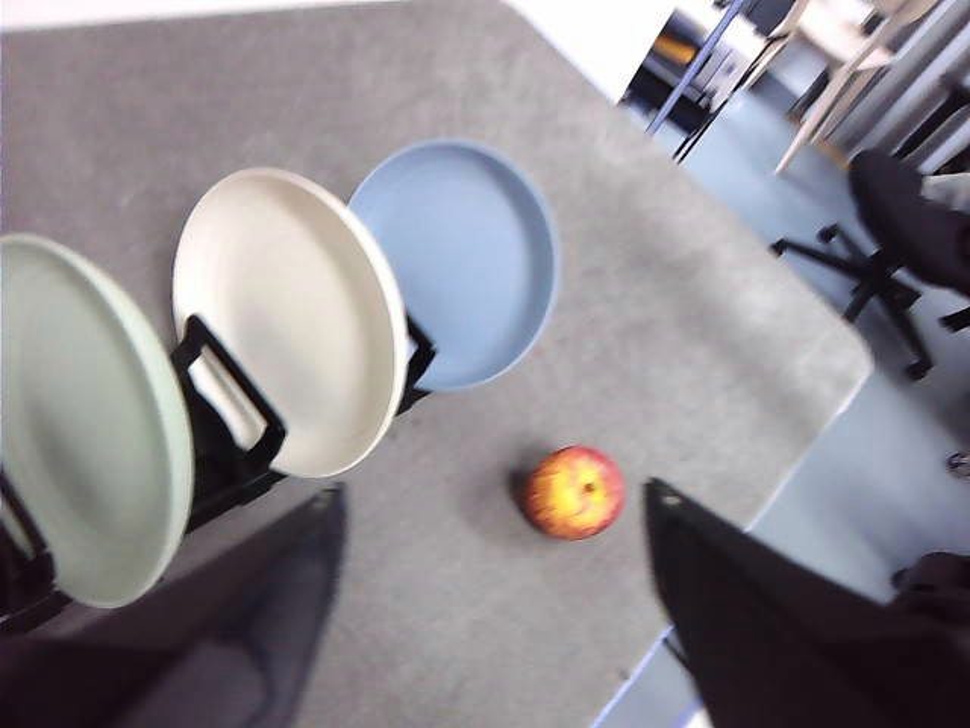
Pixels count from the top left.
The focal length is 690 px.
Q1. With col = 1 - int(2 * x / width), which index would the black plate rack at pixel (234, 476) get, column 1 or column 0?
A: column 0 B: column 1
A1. B

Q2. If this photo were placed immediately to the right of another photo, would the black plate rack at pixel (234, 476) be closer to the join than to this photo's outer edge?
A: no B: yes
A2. B

